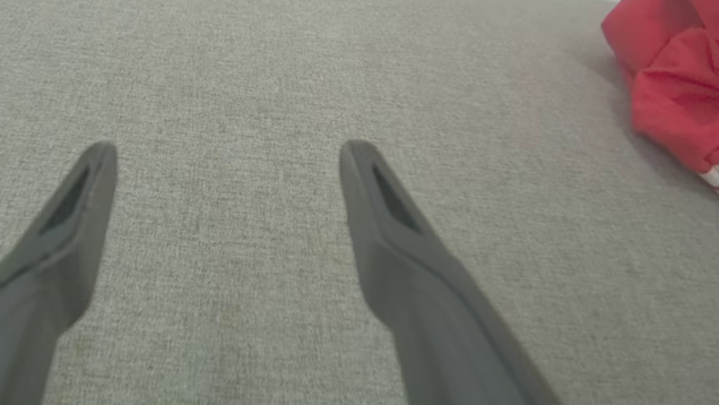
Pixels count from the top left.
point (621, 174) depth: 0.295 m.
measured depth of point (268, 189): 0.223 m.
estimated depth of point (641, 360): 0.228 m.
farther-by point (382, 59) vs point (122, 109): 0.087 m.
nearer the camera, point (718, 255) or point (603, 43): Point (718, 255).
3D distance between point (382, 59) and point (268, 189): 0.129 m.
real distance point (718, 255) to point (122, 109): 0.266 m.
